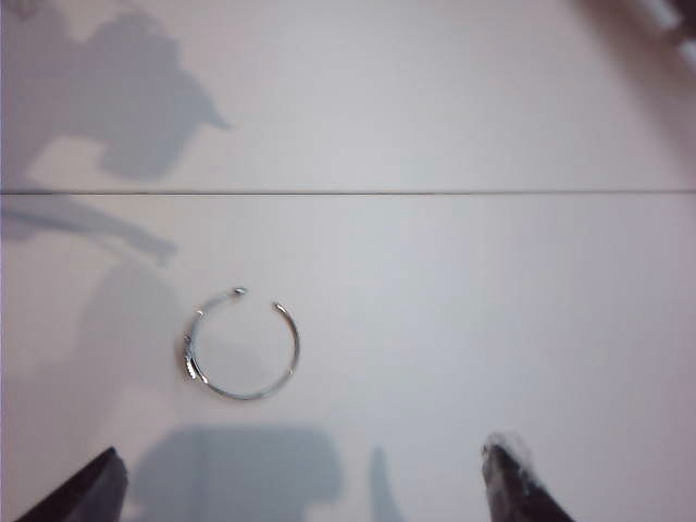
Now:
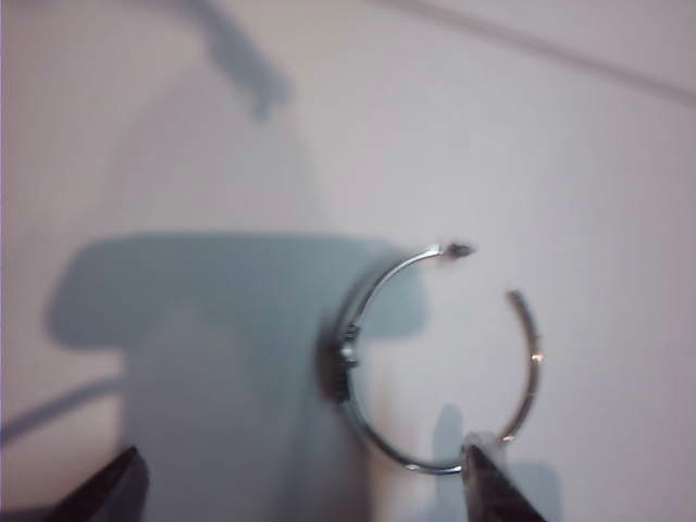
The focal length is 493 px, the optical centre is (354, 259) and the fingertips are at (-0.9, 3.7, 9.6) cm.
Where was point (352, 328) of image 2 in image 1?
[188, 337]
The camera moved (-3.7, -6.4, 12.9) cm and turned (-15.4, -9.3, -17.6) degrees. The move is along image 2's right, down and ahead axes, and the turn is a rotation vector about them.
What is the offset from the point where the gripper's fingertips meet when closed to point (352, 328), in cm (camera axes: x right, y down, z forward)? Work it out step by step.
Match in image 1: (188, 337)
Lens distortion: small
With the camera's turn undone = (188, 337) rotated by (15.4, 9.3, 17.6) degrees = (277, 165)
Disparity in y = 165 - 328 = -163 px
Pixels from centre = 165 - 259 = -94 px
Depth = (focal length · move down - pixels from centre · move ahead) / disparity = (493 · (-6.4) - (-94) · 12.9) / (-163) = (-3155.2 - (-1212.6)) / (-163) = -1942.6 / (-163) = 11.9 cm
Right of the camera = (x - centre x) · depth / focal length = (352 - 354) · 11.9 / 493 = 0.0 cm
Down from the camera = (y - centre y) · depth / focal length = (328 - 259) · 11.9 / 493 = 1.7 cm
Offset = (right, down, depth) - fingertips = (0.0, 1.7, 11.9) - (-0.9, 3.7, 9.6) = (0.9, -2.0, 2.3) cm
Between the fingers? no
